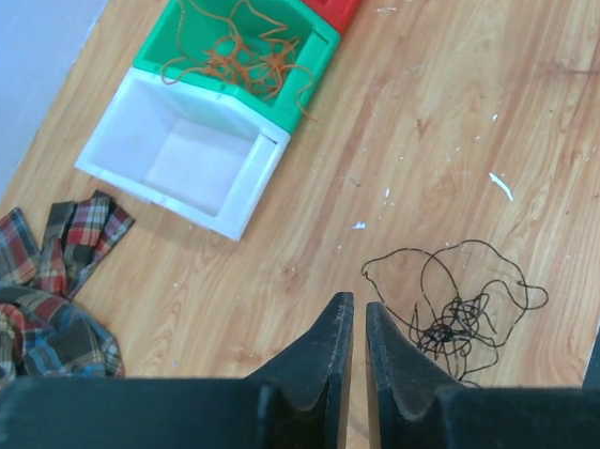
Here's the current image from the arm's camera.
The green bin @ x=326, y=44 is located 0.404 m from the end effector's fingertips.
